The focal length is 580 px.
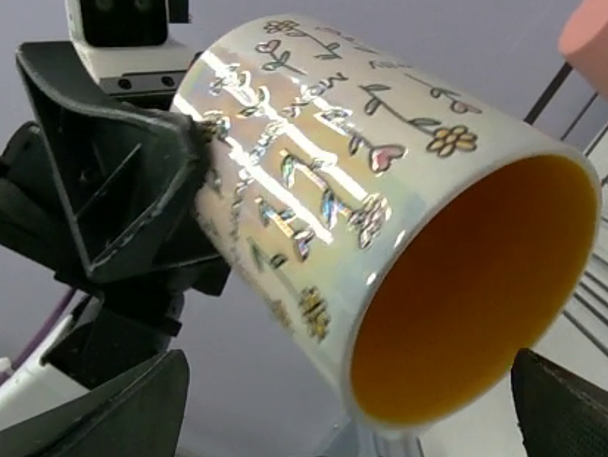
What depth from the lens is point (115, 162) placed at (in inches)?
8.40

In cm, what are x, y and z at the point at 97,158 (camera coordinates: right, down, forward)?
(-7.7, -2.6, 22.6)

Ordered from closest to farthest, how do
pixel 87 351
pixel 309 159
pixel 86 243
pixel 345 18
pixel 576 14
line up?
pixel 309 159
pixel 86 243
pixel 87 351
pixel 576 14
pixel 345 18

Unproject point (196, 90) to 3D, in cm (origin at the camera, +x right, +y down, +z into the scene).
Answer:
(-3.2, -4.2, 18.4)

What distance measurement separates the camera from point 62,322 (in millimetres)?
372

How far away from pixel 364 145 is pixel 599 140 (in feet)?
1.79

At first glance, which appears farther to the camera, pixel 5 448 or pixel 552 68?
pixel 552 68

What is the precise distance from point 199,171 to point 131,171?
42mm

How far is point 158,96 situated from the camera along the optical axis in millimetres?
265

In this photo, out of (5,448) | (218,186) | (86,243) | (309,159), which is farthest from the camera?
(86,243)

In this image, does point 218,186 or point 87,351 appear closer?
point 218,186

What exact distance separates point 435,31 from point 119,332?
43.8cm

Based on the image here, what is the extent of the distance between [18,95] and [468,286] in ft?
1.91

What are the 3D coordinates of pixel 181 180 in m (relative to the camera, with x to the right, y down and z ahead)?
(-0.035, -0.014, 0.174)

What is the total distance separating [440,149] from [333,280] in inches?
1.42

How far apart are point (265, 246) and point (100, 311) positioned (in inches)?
8.54

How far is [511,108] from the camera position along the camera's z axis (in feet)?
2.06

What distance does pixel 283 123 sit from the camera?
15.4 centimetres

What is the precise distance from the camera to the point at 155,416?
0.12 meters

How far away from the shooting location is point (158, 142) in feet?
0.59

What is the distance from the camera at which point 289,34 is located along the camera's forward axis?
0.18m

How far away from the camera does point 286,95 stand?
159 mm

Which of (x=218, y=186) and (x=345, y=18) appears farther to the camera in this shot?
(x=345, y=18)
